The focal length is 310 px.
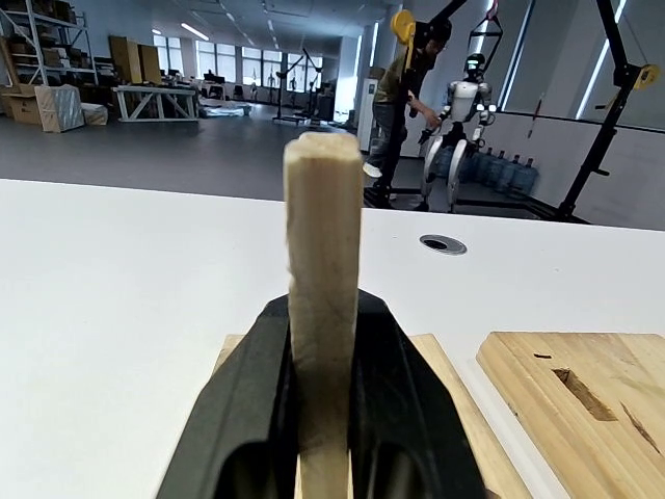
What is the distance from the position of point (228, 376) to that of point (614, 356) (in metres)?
0.214

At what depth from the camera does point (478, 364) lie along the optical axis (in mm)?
194

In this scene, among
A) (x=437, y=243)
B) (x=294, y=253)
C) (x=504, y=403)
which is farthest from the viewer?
(x=437, y=243)

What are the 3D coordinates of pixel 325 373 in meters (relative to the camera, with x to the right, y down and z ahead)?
(-0.001, 0.020, 0.062)

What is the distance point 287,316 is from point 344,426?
0.087 ft

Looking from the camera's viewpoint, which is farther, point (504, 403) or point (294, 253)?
point (504, 403)

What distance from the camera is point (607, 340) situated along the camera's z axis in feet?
0.612

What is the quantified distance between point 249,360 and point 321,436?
0.94 inches

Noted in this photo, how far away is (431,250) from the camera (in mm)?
320

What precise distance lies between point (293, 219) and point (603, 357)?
0.679ft

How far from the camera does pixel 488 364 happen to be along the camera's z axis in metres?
0.186

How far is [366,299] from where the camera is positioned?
0.077 meters

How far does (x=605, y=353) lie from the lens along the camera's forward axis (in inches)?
6.96

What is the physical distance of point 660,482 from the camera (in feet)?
0.374

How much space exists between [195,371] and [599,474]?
18.3 cm

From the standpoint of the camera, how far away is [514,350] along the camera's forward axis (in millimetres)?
176

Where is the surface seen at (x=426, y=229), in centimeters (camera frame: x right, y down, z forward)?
(10.8, -5.0, 36.2)

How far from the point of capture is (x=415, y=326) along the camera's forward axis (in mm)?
218

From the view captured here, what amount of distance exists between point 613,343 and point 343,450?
19.9 cm

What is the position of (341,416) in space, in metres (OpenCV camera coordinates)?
(0.002, 0.030, 0.067)

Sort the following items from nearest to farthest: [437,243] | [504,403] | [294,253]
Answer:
1. [294,253]
2. [504,403]
3. [437,243]

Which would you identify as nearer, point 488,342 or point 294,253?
point 294,253

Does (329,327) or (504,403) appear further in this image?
(504,403)
